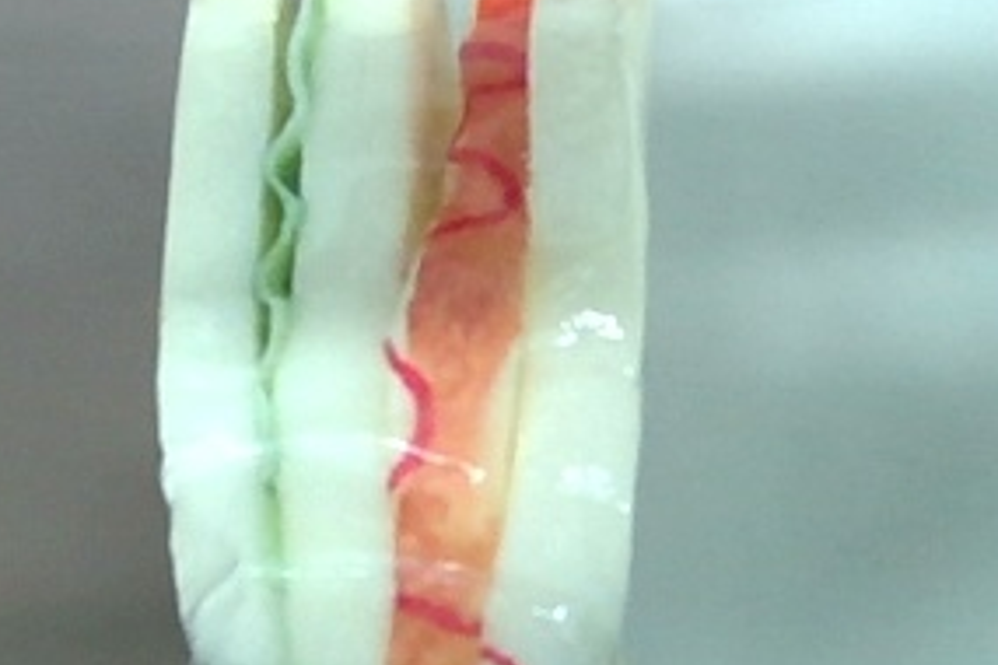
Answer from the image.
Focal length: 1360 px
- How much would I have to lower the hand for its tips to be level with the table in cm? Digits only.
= 9.5
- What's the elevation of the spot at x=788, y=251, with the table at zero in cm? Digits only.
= 0.0
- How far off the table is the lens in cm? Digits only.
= 24.4
